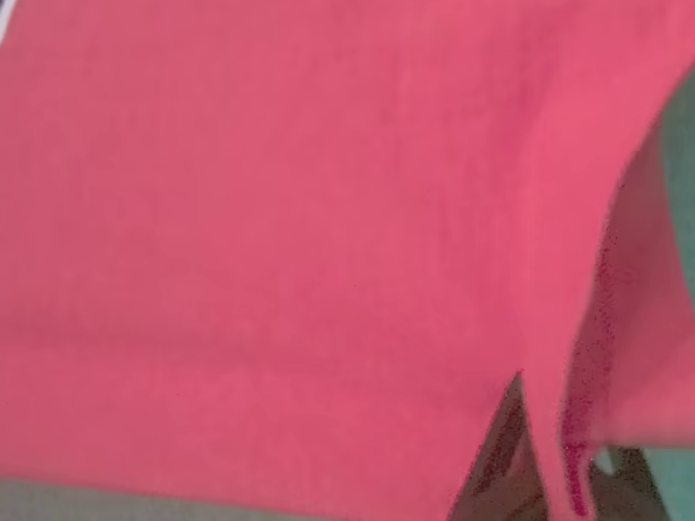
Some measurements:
> Of the spot at x=310, y=172 and the spot at x=84, y=348, which has the smaller depth?
the spot at x=310, y=172
> In terms of distance to the camera, which is greater: the spot at x=160, y=181 or the spot at x=331, y=201?
the spot at x=160, y=181
> Depth of the spot at x=266, y=277 from the viewer?
15.0 cm
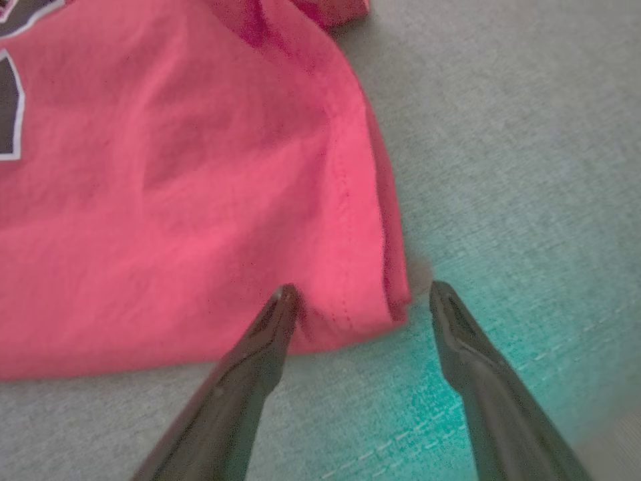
> In terms of distance to the camera, which is greater: the spot at x=394, y=276 or the spot at x=241, y=32?
the spot at x=241, y=32
> Depth of the spot at x=583, y=397 from the viewer?
8.6 cm
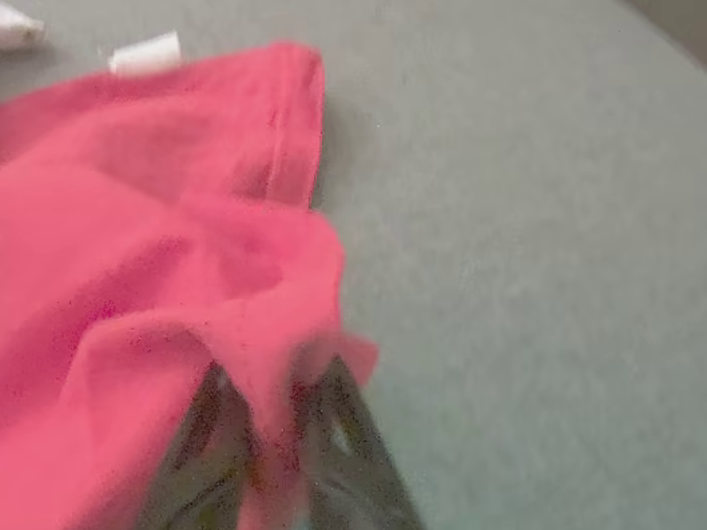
> In terms of distance to the camera, which is greater: the spot at x=215, y=419 or the spot at x=545, y=167?
the spot at x=545, y=167
> Depth of the spot at x=561, y=301 from the viewer?
22.8 cm
